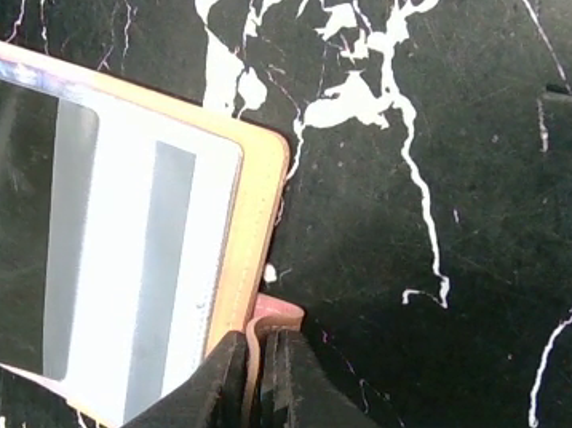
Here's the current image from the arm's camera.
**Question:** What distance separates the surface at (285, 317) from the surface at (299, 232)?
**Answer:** approx 0.02 metres

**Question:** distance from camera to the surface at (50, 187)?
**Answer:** 0.17 metres.

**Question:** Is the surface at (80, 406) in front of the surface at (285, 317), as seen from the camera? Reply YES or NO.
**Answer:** NO.

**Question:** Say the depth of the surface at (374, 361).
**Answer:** 0.14 metres, roughly.

